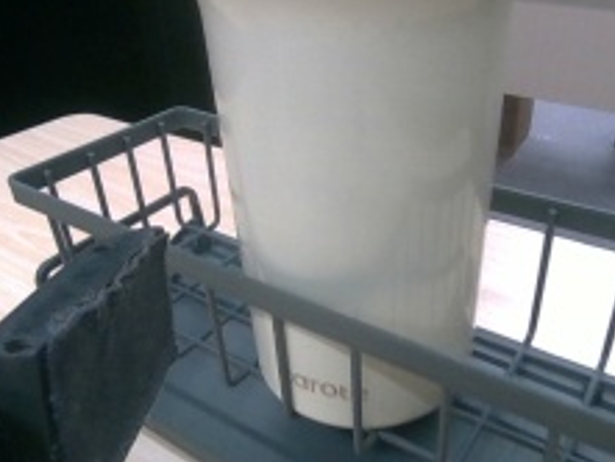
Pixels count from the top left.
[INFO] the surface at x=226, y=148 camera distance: 7 inches
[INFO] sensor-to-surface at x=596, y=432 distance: 5 inches
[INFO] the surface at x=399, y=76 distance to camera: 5 inches
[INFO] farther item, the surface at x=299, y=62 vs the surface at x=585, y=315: The surface at x=585, y=315
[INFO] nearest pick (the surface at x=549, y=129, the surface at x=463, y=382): The surface at x=463, y=382
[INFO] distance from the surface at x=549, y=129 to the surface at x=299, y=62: 86 inches
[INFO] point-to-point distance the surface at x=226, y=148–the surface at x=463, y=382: 3 inches
